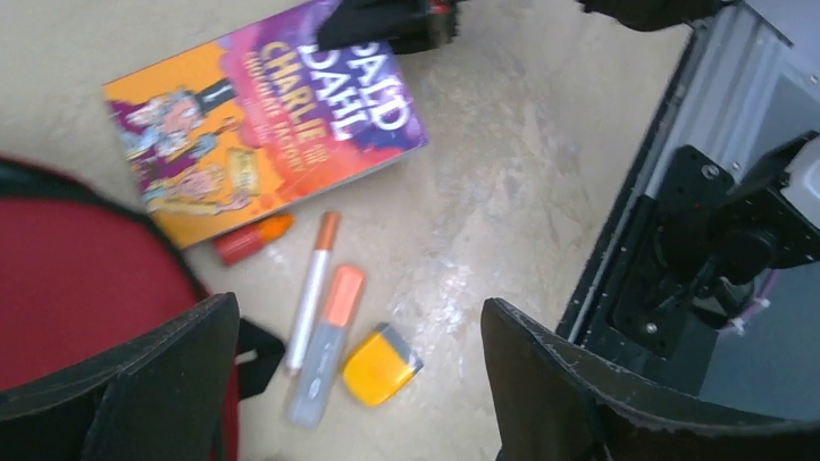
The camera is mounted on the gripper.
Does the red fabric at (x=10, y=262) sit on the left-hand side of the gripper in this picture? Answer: Yes.
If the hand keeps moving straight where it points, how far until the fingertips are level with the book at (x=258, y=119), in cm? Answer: Approx. 18.2 cm.
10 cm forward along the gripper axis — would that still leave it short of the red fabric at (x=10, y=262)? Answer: No.
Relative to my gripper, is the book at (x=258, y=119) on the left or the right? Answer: Left.
